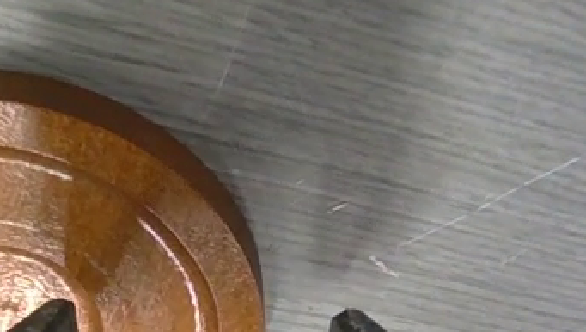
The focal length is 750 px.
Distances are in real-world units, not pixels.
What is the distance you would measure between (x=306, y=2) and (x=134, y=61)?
0.103 feet

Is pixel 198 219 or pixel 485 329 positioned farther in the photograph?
pixel 485 329

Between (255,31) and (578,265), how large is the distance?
0.085 metres

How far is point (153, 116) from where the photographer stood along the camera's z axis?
137mm

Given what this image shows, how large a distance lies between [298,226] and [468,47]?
0.047 m

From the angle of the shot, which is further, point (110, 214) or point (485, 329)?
point (485, 329)

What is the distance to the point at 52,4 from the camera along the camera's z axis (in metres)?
0.124

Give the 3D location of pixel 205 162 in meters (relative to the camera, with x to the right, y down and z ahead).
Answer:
(-0.017, -0.001, 0.143)

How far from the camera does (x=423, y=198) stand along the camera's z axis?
0.150 meters

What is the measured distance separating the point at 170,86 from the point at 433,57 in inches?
1.82

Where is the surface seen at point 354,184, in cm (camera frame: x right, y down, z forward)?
(1.2, 0.4, 14.7)

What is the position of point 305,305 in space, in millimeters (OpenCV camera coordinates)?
(2, 31, 164)

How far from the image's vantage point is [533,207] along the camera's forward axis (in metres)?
0.153

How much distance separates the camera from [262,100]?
0.448 ft

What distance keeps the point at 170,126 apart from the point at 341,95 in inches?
1.24

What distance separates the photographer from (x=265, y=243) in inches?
6.05

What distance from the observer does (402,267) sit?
0.159 m

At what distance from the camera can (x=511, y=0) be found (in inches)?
5.11

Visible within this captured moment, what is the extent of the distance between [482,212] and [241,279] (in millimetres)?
50

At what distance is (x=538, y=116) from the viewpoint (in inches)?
5.58
